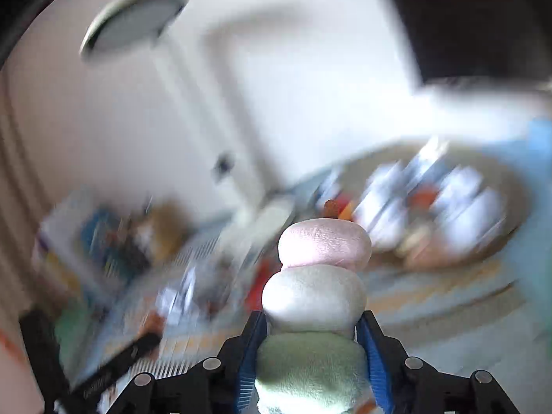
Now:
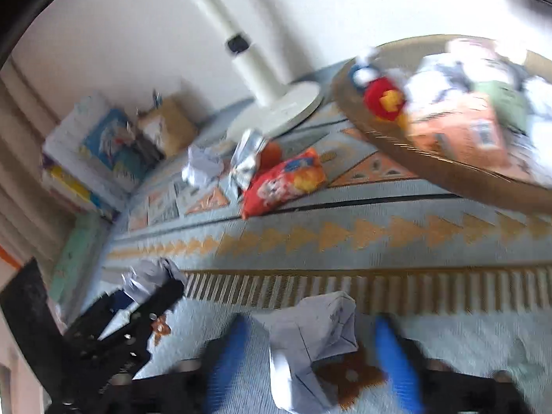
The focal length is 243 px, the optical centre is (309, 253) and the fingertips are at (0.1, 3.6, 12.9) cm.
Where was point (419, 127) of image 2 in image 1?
[373, 232]
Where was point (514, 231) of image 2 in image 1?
[451, 285]
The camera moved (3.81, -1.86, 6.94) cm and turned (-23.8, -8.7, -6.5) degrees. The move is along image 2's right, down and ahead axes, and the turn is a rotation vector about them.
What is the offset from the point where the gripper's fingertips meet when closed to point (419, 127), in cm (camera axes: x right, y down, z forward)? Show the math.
In image 1: (373, 232)
Lens distortion: too large to triangulate
Depth by eye ≈ 11.6 cm
Right of the camera ≈ 6.4 cm
Down from the camera ≈ -7.3 cm
From the fingertips = (right, down, depth) − fingertips = (6.4, -7.3, 11.6) − (0.1, 3.6, 12.9) = (6.3, -10.9, -1.3) cm
Between the fingers? no
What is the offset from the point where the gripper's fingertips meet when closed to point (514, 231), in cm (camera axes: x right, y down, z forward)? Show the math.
In image 1: (451, 285)
Lens distortion: too large to triangulate
Depth by eye ≈ 11.6 cm
Right of the camera ≈ 13.4 cm
Down from the camera ≈ -1.5 cm
From the fingertips = (right, down, depth) − fingertips = (13.4, -1.5, 11.6) − (0.1, 3.6, 12.9) = (13.3, -5.1, -1.3) cm
Between the fingers? no
